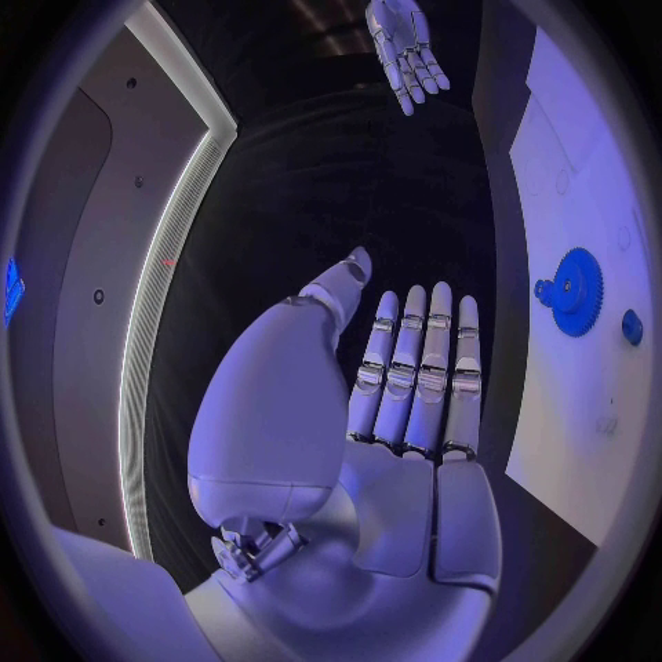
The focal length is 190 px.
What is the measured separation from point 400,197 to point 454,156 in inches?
12.18

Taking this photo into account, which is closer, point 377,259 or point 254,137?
point 377,259

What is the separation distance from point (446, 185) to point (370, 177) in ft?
0.951

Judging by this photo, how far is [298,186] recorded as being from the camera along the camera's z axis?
0.721 metres

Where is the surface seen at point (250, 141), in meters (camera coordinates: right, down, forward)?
(-0.561, -1.023, 0.934)

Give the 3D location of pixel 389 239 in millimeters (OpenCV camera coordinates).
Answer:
(184, -242, 571)

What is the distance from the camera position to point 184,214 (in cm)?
90.4

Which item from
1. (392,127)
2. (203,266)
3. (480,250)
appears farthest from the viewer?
(203,266)

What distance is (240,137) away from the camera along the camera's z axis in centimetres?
99.7

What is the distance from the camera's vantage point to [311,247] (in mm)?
656

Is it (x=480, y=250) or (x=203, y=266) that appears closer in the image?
(x=480, y=250)

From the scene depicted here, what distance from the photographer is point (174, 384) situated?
802 mm

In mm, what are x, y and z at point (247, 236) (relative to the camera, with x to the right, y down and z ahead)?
(-399, -351, 771)

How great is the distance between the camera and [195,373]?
0.757m

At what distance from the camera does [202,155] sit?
0.893 metres

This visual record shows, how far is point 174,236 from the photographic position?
2.894 feet

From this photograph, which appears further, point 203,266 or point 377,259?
point 203,266

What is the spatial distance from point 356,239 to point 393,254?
13.5 cm

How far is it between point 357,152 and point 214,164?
1087 mm

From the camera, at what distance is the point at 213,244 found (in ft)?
2.800

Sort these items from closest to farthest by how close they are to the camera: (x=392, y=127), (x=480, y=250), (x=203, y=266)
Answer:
(x=480, y=250), (x=392, y=127), (x=203, y=266)

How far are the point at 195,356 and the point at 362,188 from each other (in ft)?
3.176

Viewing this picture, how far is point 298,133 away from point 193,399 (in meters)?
1.237
